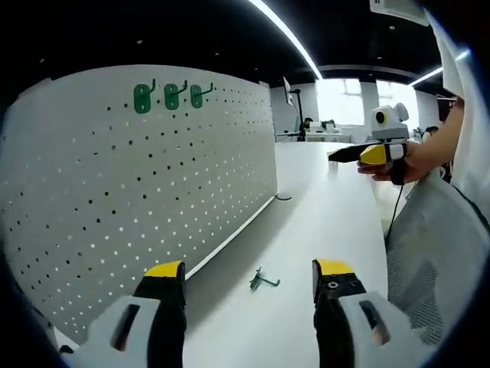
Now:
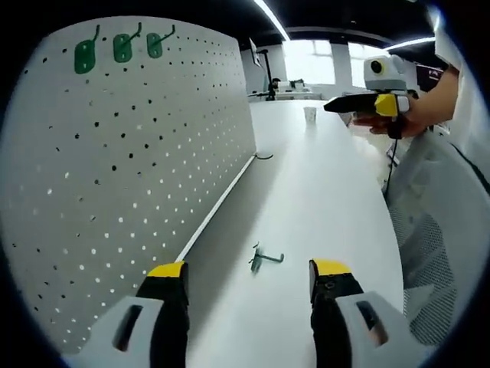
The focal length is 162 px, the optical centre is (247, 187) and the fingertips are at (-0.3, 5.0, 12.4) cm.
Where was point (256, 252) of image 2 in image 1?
[257, 274]
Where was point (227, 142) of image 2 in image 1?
[251, 182]
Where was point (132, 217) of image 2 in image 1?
[152, 236]
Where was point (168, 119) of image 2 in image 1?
[203, 159]
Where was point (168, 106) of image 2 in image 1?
[204, 149]
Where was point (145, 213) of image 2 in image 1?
[163, 235]
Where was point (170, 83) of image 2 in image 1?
[207, 129]
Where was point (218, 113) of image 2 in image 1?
[246, 156]
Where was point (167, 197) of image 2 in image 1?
[184, 226]
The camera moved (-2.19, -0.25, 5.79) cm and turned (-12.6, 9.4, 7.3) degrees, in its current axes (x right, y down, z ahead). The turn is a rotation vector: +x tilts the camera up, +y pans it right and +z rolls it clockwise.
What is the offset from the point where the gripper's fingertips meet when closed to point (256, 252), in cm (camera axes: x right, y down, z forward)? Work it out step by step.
In image 1: (257, 274)
Lens distortion: too large to triangulate
Depth ≈ 22.0 cm
Right of the camera ≈ 1.4 cm
Down from the camera ≈ 9.4 cm
Offset = (right, down, depth) - fingertips = (1.4, 9.4, 22.0) - (-0.3, 5.0, 12.4) = (1.7, 4.4, 9.6) cm
If I closed now, would that point be between the fingertips? no
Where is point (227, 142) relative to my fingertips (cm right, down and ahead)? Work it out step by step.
In image 1: (251, 182)
Lens distortion: small
Without the rotation = (251, 182) rotated by (12.6, -9.4, -7.3) degrees = (221, 147)
Disparity in x = 221 - 227 = -6 px, too small to triangulate
Depth ≈ 34.5 cm
Right of the camera = (x - centre x) × depth / focal length = (227 - 247) × 34.5 / 162 = -4.3 cm
Down from the camera = (y - centre y) × depth / focal length = (142 - 187) × 34.5 / 162 = -9.6 cm
Offset = (right, down, depth) - fingertips = (-4.3, -9.6, 34.5) - (-0.3, 5.0, 12.4) = (-4.0, -14.6, 22.1) cm
If I closed now, would that point be between the fingertips? no
